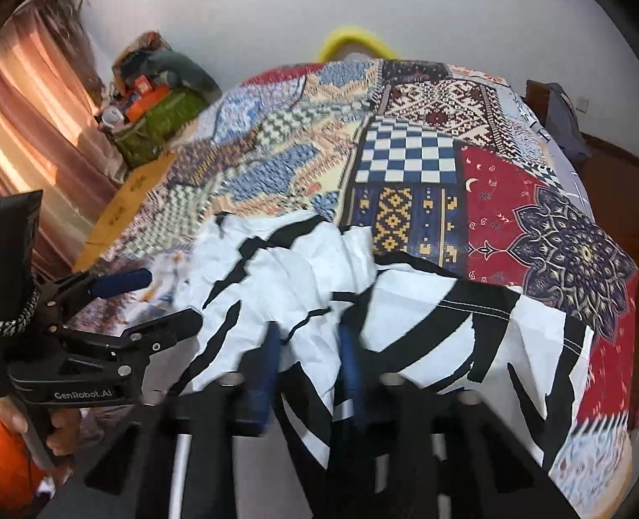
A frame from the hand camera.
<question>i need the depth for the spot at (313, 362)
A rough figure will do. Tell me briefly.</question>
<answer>About 111 mm.</answer>
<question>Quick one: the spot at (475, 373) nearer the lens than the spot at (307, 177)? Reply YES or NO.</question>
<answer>YES</answer>
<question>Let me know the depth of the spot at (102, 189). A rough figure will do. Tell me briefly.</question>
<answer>Depth: 1214 mm.</answer>
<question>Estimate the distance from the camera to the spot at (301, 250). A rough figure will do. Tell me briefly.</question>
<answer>150 mm, roughly.</answer>
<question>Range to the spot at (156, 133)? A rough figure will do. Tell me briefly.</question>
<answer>1159 mm, roughly.</answer>
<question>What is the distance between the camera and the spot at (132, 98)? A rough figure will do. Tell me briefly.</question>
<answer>Roughly 1053 mm.</answer>
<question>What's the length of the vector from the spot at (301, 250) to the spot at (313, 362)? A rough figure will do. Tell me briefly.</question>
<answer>approx 65 mm</answer>
